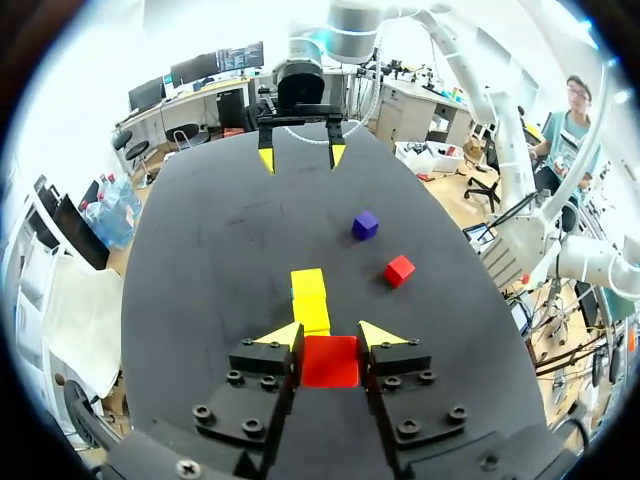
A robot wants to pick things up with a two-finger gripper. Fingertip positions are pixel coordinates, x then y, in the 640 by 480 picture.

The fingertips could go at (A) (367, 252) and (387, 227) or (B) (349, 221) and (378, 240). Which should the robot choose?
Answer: B

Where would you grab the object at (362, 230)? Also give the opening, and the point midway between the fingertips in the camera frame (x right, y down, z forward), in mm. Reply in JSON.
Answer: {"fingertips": [[347, 234], [379, 225]], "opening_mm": 65, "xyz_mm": [58, -26, 354]}

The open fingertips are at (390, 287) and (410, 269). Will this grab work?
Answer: Yes

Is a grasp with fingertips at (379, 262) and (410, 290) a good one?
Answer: Yes

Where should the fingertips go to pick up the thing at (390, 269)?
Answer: [[373, 263], [419, 283]]

